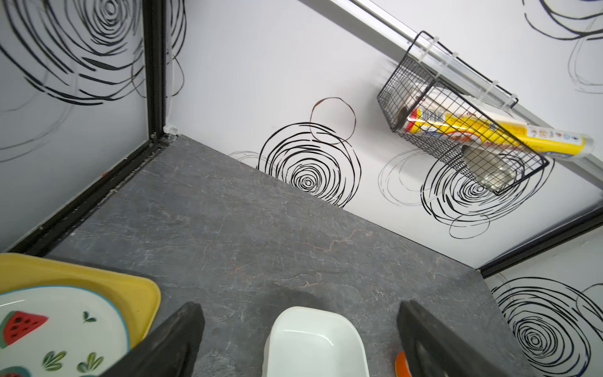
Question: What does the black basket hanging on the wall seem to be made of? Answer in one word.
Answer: Metal

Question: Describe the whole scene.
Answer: A grey work surface is enclosed by white walls decorated with black swirling circles. A wire basket holding long, colourful packaging hangs on the back wall. A yellow tray with a fruit-patterned plate, a white dish and a partly hidden orange object sit near the front.

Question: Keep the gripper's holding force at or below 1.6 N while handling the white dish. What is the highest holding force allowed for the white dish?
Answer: 1.6 N

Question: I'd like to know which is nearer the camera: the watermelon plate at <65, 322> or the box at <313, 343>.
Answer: It's the watermelon plate.

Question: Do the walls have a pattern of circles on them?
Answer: Yes, the walls have a pattern of circles.

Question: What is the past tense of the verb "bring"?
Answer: Brought

